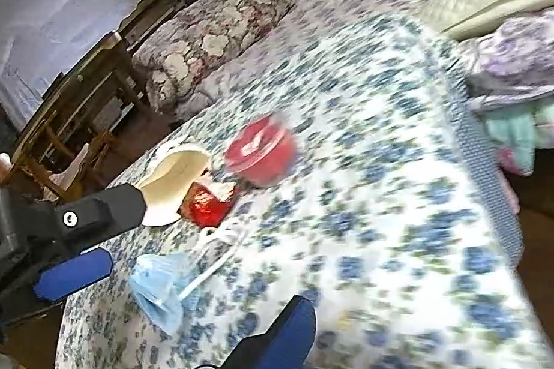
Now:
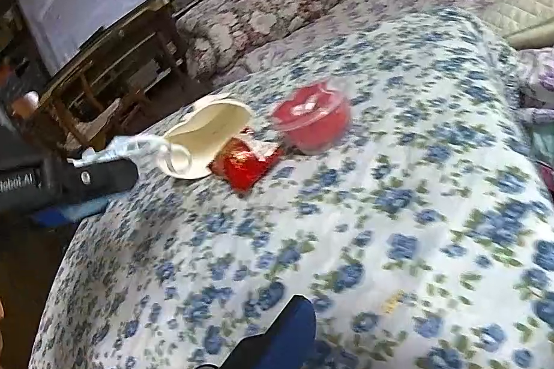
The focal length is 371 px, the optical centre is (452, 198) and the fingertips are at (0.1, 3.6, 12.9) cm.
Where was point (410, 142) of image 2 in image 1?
[349, 165]
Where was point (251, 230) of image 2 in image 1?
[223, 268]
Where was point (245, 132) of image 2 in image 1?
[205, 173]
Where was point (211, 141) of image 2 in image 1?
[176, 186]
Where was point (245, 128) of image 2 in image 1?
[204, 170]
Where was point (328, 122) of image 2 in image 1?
[275, 155]
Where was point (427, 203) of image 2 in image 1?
[368, 224]
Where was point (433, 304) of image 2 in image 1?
[379, 317]
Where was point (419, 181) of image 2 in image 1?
[359, 203]
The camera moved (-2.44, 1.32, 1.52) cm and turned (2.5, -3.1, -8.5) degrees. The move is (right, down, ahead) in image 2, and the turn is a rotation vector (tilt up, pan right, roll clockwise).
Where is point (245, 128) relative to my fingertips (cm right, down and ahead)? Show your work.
Match in image 1: (204, 170)
Lens distortion: too large to triangulate
Depth ≈ 25.0 cm
Right of the camera ≈ -16.0 cm
Down from the camera ≈ -5.4 cm
From the fingertips = (right, down, depth) - fingertips = (-16.0, -5.4, 25.0) - (0.1, 3.6, 12.9) = (-16.1, -9.0, 12.1) cm
Between the fingers? no
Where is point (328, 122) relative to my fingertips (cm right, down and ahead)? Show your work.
Match in image 1: (275, 155)
Lens distortion: noticeable, but triangulation still works here
Corrected for the turn = (275, 155) rotated by (-2.5, 3.1, 8.5) degrees = (307, 149)
Shift in y = 149 - 122 = 27 px
Pixels from centre = 149 - 198 = -49 px
Depth = (focal length · move down - pixels from centre · move ahead) / shift = (371 · 1.32 - (-49) · 1.52) / 27 = (489.72 - (-74.48)) / 27 = 564.2 / 27 = 20.9 cm
Right of the camera ≈ -7.4 cm
Down from the camera ≈ -4.5 cm
From the fingertips = (right, down, depth) - fingertips = (-7.4, -4.5, 20.9) - (0.1, 3.6, 12.9) = (-7.5, -8.1, 8.0) cm
Between the fingers? no
